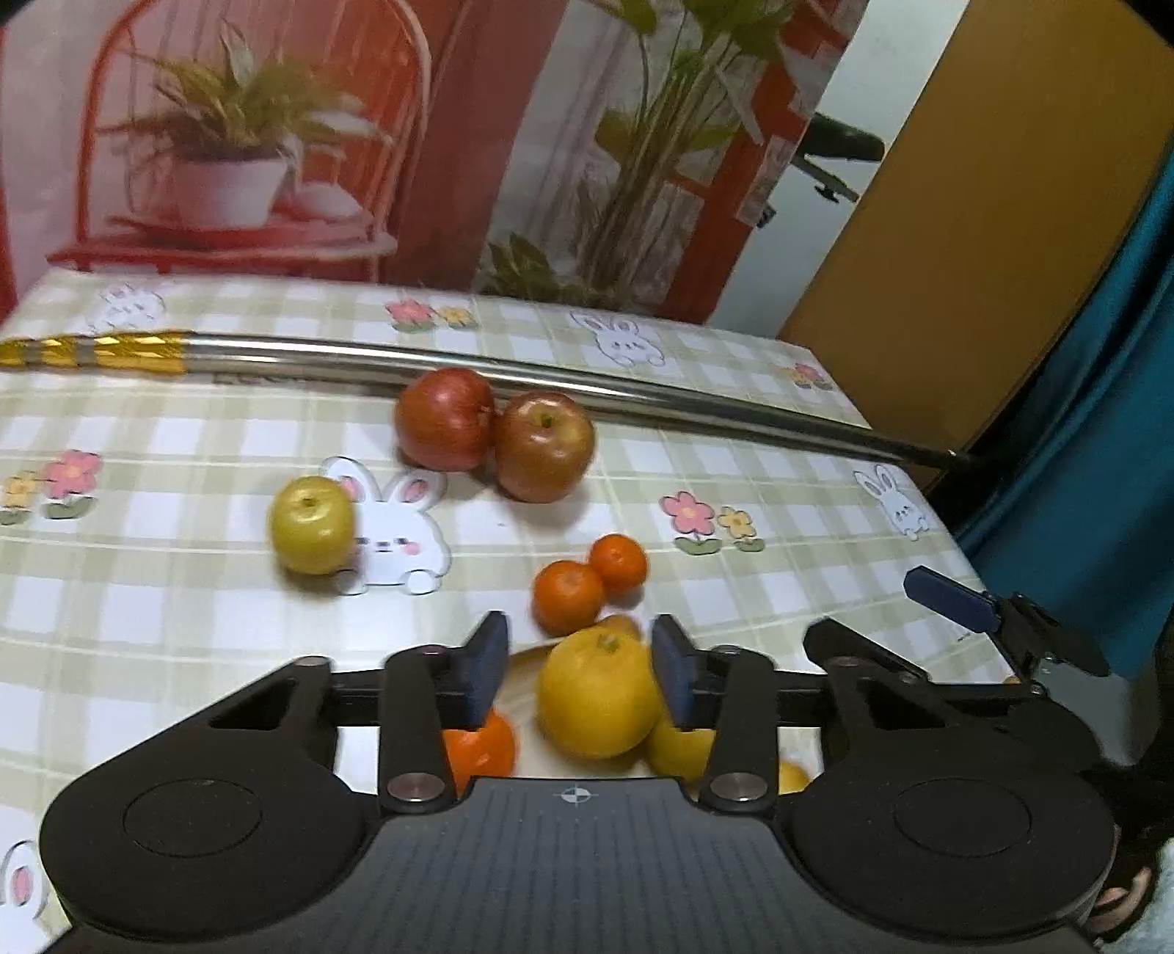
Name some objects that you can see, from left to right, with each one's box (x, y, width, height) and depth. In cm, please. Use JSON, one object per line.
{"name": "metal rod", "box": [0, 332, 977, 138], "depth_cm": 40.7}
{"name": "green potted plant", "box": [112, 23, 272, 207], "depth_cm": 39.6}
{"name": "yellow round fruit", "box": [269, 476, 86, 99], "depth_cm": 22.3}
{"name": "red apple", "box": [394, 368, 100, 104], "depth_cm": 28.2}
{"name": "green potted plant", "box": [484, 0, 319, 309], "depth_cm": 48.2}
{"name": "red apple", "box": [494, 391, 101, 112], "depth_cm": 29.4}
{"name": "beige plate", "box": [495, 647, 327, 132], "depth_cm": 21.9}
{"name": "yellow round fruit", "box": [536, 625, 124, 134], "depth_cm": 19.4}
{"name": "yellow round fruit", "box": [646, 707, 70, 76], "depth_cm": 21.1}
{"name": "yellow round fruit", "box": [779, 760, 31, 35], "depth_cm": 19.2}

